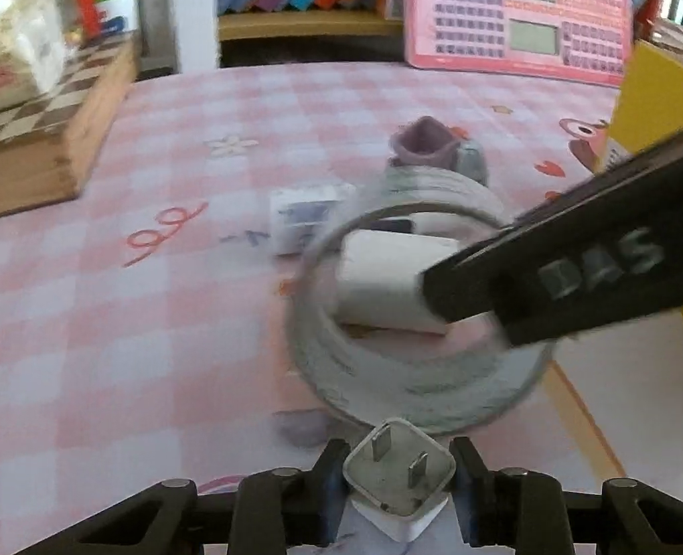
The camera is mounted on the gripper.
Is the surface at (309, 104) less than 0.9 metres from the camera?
yep
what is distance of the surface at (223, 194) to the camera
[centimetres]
30.2
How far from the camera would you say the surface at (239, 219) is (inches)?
11.1
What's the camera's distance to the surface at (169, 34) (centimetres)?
49.8
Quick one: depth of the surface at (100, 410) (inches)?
7.2
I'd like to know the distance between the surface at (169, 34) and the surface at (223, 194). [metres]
0.324
